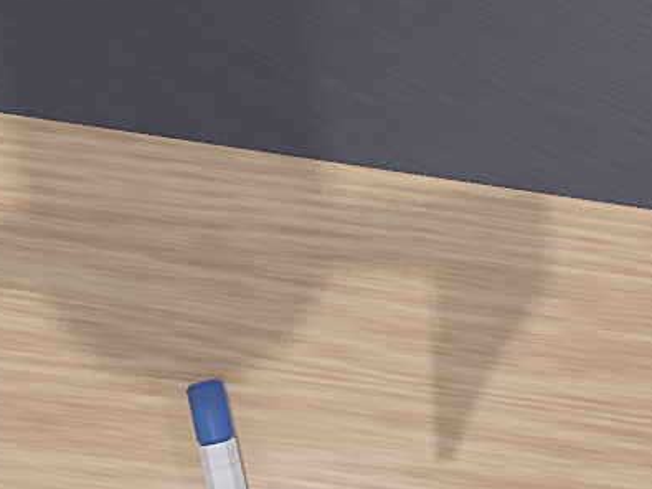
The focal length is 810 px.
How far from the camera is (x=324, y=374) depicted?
18.1 cm

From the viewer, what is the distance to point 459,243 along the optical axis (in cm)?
18.5

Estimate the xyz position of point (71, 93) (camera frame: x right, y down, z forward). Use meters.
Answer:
(-0.057, -0.034, 0.182)

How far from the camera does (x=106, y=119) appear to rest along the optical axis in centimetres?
18.2

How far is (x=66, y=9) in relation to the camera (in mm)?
183

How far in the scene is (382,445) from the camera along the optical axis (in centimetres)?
18.1

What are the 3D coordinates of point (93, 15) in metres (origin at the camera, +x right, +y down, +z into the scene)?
(-0.052, -0.051, 0.183)

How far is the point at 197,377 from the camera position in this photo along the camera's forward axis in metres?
0.179

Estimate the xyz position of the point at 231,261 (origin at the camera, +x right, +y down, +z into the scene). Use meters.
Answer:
(-0.021, 0.004, 0.181)

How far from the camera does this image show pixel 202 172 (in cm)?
18.2

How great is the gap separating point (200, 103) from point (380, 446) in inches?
3.45

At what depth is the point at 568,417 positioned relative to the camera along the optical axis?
0.184m

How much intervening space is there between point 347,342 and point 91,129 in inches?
2.95

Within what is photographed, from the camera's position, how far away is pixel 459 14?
0.190 m
